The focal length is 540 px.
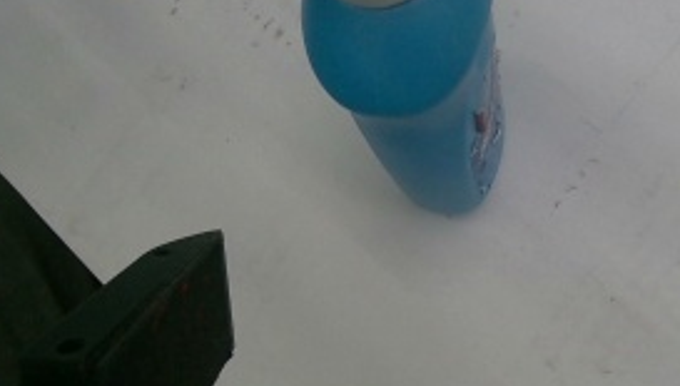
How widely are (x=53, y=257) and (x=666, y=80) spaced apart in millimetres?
482

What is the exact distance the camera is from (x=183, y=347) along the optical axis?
0.081 m

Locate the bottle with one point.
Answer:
[422, 63]

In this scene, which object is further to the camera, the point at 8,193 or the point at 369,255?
the point at 8,193

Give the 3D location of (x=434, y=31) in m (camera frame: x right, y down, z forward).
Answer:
(0.024, -0.040, 0.134)

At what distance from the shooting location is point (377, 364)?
0.933 ft

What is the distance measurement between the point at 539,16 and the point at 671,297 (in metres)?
0.167

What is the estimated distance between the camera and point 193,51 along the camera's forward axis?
360 mm

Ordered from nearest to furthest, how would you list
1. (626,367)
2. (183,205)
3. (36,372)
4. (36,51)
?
1. (36,372)
2. (626,367)
3. (183,205)
4. (36,51)

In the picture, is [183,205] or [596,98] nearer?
[596,98]

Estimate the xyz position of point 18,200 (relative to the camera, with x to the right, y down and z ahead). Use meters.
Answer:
(-0.267, 0.008, 0.495)

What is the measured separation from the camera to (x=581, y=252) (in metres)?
0.264

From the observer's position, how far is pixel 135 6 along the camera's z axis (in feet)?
1.250

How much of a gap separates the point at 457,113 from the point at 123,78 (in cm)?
27.7

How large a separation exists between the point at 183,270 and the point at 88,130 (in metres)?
0.322

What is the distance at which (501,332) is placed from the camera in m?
0.268

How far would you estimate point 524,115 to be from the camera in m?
0.288

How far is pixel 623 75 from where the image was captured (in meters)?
0.276
